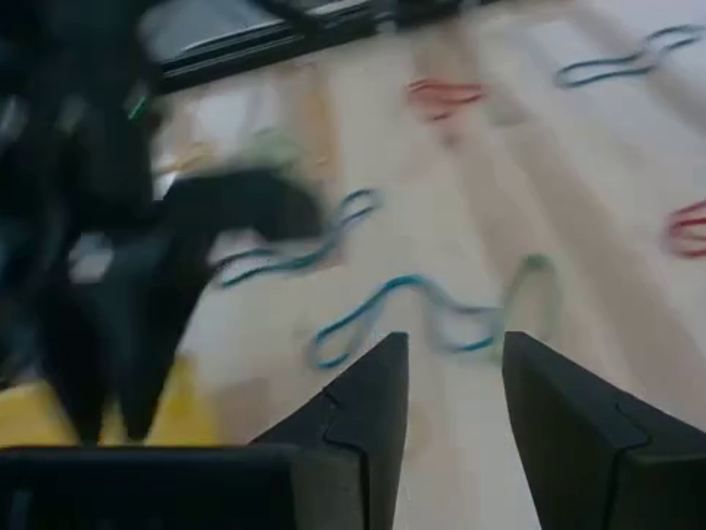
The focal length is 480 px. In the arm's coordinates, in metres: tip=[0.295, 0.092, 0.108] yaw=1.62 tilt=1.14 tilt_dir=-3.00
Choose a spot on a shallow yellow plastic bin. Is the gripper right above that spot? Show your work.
Shallow yellow plastic bin: at (9, 418)
Going straight down, the gripper lands at: (496, 521)
Error right in the picture: about -0.228 m
Error up in the picture: about 0.044 m
Picture right, in the arm's axes = (cos(yaw), sin(yaw)) = (cos(1.62), sin(1.62)) = (-0.049, 0.999)
Picture up, in the arm's axes = (-sin(yaw), cos(yaw)) = (-0.999, -0.049)
Move = error right * picture right + error up * picture up = -0.228 * (-0.049, 0.999) + 0.044 * (-0.999, -0.049) = (-0.033, -0.230) m
Target = tip + move = (0.295, 0.092) + (-0.033, -0.230) = (0.262, -0.138) m
Distance to move = sqrt((-0.033)^2 + (-0.230)^2) = 0.232 m
Lined up (within 0.02 m)? 0.232 >= 0.02, so no
